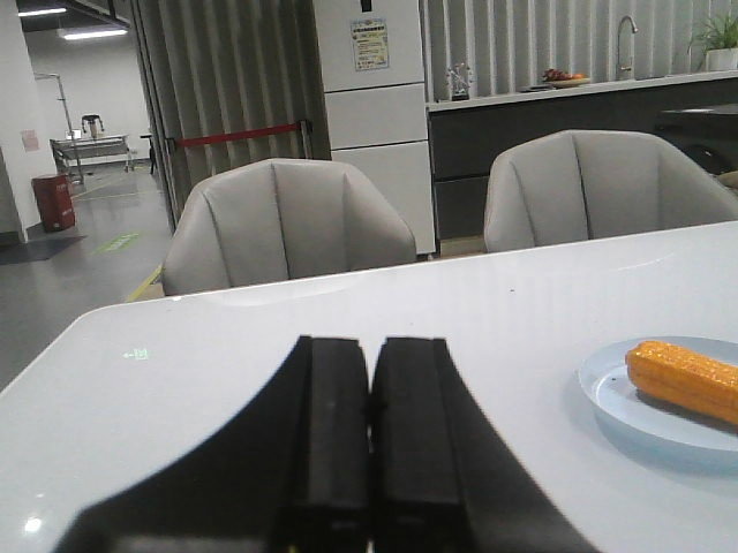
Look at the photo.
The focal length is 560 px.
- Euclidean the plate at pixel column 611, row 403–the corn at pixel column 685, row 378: 63 millimetres
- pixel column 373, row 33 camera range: 2986 millimetres
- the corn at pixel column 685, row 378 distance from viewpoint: 448 millimetres
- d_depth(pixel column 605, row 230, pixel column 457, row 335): 476 millimetres
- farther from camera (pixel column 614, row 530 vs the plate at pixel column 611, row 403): the plate at pixel column 611, row 403
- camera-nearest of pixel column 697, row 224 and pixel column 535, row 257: pixel column 535, row 257
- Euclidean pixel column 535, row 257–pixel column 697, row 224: 372 millimetres
